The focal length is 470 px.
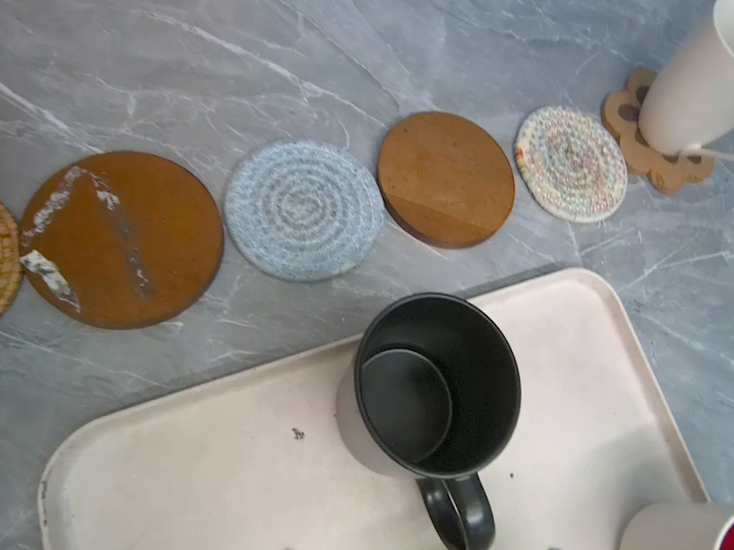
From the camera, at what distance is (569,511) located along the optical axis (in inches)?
11.41

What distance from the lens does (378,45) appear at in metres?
0.414

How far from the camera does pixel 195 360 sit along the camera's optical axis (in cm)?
29.9

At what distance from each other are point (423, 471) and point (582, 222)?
0.867 feet

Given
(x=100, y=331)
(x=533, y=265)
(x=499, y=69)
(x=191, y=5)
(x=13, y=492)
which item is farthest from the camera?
(x=499, y=69)

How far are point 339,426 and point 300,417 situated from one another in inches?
0.96

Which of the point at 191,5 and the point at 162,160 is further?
the point at 191,5

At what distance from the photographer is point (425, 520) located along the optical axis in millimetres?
278

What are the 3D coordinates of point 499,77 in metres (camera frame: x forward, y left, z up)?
(0.423, -0.121, 0.164)

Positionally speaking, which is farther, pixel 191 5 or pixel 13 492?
pixel 191 5

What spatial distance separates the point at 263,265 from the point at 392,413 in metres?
0.123

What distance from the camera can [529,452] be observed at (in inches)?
11.85

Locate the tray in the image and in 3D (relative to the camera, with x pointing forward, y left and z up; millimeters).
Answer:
[177,481], at (271, 104, -109)

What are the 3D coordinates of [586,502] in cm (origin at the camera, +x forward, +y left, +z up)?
(29.3, -14.9, -14.4)

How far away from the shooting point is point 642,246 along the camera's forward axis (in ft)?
1.247

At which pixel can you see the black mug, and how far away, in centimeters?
[438,386], 30.3 centimeters

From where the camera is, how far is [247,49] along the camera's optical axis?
15.36 inches

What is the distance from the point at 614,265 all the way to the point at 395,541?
0.264 metres

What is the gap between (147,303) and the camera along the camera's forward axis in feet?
0.976
